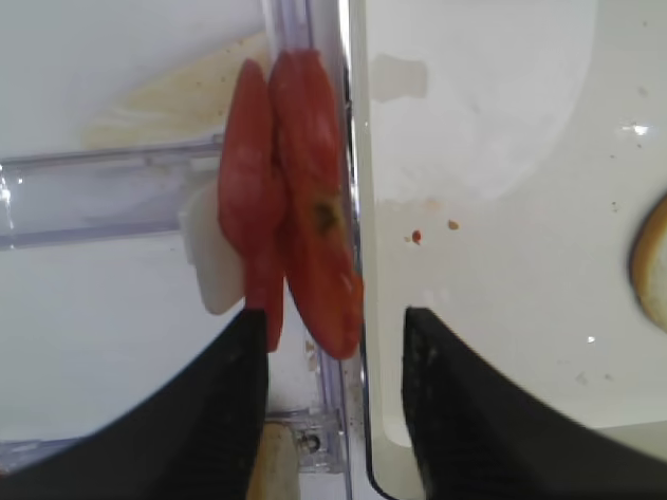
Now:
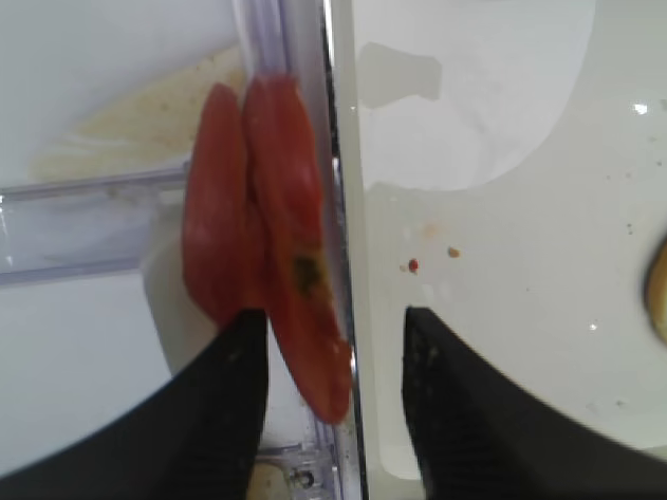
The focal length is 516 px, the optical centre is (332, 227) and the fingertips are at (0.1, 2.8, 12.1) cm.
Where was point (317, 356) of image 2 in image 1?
[332, 292]
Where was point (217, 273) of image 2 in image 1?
[247, 215]
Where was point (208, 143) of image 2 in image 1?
[242, 105]
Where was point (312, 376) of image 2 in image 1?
[326, 316]
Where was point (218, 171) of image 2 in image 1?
[250, 129]
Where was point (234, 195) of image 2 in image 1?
[263, 148]
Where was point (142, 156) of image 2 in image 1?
[175, 129]
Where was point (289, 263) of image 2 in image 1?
[309, 210]
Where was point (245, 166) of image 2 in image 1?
[271, 130]
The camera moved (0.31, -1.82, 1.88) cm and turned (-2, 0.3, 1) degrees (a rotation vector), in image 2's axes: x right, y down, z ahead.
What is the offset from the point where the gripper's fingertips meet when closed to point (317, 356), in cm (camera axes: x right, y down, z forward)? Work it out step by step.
In image 1: (332, 292)
Lens distortion: small
Without the rotation = (332, 292) rotated by (2, -0.3, -1) degrees = (330, 274)
Shift in y = 274 - 356 = -82 px
Pixels from centre = 274 - 227 = 47 px
Depth = (focal length * move down - pixels from centre * move ahead) / shift = (516 * (-1.82) - 47 * 1.88) / (-82) = (-939.12 - 88.36) / (-82) = -1027.48 / (-82) = 12.5 cm
Right of the camera = (x - centre x) * depth / focal length = (317 - 332) * 12.5 / 516 = -0.4 cm
Down from the camera = (y - centre y) * depth / focal length = (356 - 227) * 12.5 / 516 = 3.1 cm
From the fingertips = (right, down, depth) - fingertips = (-0.4, 3.1, 12.5) - (0.1, 2.8, 12.1) = (-0.5, 0.3, 0.4) cm
Between the fingers? yes
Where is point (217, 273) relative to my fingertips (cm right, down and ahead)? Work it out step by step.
In image 1: (247, 215)
Lens distortion: small
Without the rotation = (247, 215) rotated by (2, -0.3, -1) degrees = (244, 198)
Shift in y = 198 - 273 = -75 px
Pixels from centre = 198 - 227 = -29 px
Depth = (focal length * move down - pixels from centre * move ahead) / shift = (516 * (-1.82) - (-29) * 1.88) / (-75) = (-939.12 - (-54.52)) / (-75) = -884.6 / (-75) = 11.8 cm
Right of the camera = (x - centre x) * depth / focal length = (217 - 332) * 11.8 / 516 = -2.6 cm
Down from the camera = (y - centre y) * depth / focal length = (273 - 227) * 11.8 / 516 = 1.1 cm
From the fingertips = (right, down, depth) - fingertips = (-2.6, 1.1, 11.8) - (0.1, 2.8, 12.1) = (-2.7, -1.7, -0.3) cm
Between the fingers? maybe
